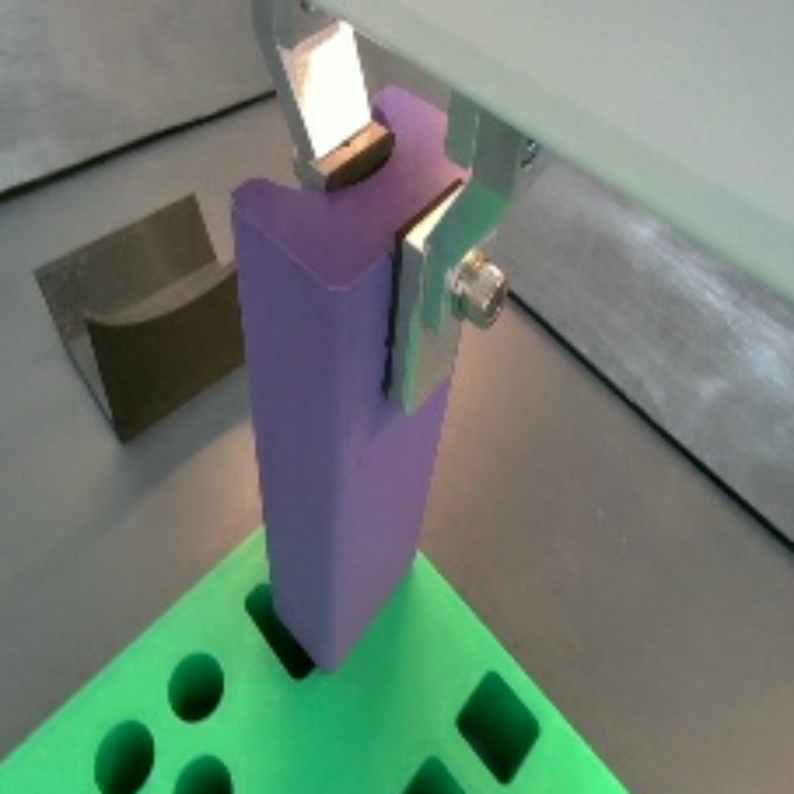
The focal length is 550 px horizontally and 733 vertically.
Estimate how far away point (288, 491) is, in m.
0.172
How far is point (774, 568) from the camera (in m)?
0.326
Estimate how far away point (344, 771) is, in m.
0.206
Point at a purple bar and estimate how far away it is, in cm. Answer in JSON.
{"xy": [344, 477], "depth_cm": 15.1}
